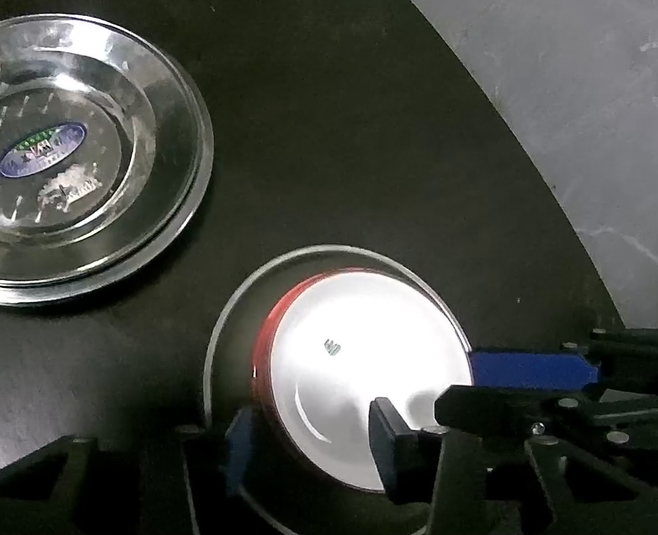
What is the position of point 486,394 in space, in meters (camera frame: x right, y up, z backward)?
(0.055, -0.044, -0.162)

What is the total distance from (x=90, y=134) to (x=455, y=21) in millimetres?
360

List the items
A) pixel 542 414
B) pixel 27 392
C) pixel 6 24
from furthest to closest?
pixel 6 24 → pixel 27 392 → pixel 542 414

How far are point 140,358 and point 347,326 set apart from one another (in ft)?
0.31

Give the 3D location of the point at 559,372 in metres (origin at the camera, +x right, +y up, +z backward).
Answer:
(0.095, -0.042, -0.185)

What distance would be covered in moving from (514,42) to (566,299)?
0.23m

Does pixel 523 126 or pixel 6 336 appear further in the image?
pixel 523 126

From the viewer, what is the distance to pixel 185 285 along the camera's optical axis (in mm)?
230

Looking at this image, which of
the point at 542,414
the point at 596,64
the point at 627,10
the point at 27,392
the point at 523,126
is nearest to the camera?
the point at 542,414

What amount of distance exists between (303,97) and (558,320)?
0.25 m

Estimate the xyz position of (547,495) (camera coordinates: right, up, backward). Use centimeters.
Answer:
(3.9, -3.9, -7.4)

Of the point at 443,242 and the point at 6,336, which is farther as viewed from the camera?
the point at 443,242

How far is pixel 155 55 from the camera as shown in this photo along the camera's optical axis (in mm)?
236

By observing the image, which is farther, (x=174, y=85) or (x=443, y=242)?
(x=443, y=242)

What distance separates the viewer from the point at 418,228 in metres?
0.32

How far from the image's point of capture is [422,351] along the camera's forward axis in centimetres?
19.2

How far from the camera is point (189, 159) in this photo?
0.738 feet

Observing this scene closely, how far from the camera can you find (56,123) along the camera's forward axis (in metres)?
0.22

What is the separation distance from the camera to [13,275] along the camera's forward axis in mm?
168

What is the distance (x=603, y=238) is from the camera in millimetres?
397

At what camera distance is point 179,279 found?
0.753 feet

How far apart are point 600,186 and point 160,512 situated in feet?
1.40

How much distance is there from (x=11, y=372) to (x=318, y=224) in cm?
17.9
